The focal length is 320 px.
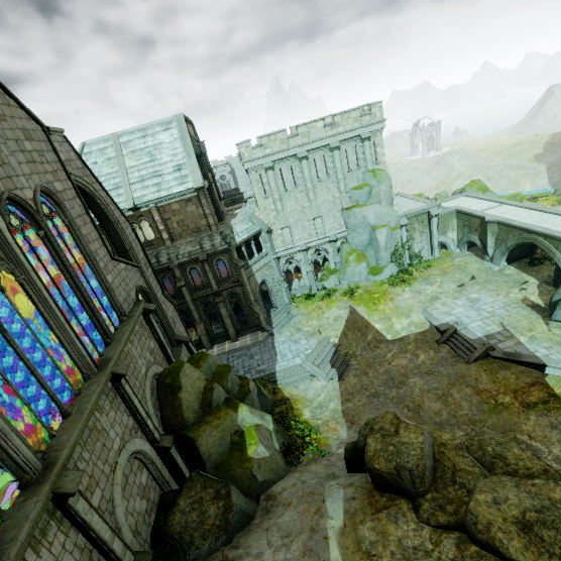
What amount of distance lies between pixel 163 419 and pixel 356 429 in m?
11.4

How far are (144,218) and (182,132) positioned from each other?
8.21 meters

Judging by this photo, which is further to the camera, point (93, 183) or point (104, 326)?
point (93, 183)

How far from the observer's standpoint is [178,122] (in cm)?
2877

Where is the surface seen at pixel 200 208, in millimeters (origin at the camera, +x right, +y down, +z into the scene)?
(-7036, -6298, 28430)

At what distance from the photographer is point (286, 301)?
35058mm

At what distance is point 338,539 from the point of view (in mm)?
10230

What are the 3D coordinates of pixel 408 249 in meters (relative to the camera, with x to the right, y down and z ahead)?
(13.90, -3.33, 35.17)

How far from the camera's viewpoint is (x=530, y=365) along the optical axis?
21003mm

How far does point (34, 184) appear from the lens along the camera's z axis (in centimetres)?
1282

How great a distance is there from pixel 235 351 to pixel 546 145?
85729mm

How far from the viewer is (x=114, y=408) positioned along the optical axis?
12755 mm

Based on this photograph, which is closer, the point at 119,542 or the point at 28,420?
the point at 119,542

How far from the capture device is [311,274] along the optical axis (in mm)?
34558

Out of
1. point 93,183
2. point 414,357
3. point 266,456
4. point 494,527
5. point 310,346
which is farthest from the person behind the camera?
point 310,346

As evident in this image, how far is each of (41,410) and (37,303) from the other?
27.1ft

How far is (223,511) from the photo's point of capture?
39.8 ft

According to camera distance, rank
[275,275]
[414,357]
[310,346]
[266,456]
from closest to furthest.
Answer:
[266,456]
[414,357]
[310,346]
[275,275]

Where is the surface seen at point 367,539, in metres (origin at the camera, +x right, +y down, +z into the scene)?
(2.71, 8.06, 9.90)

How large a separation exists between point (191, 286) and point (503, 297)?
27352 mm

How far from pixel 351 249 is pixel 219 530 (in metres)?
27.4

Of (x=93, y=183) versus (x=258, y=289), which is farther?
(x=258, y=289)

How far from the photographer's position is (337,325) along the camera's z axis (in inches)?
1163
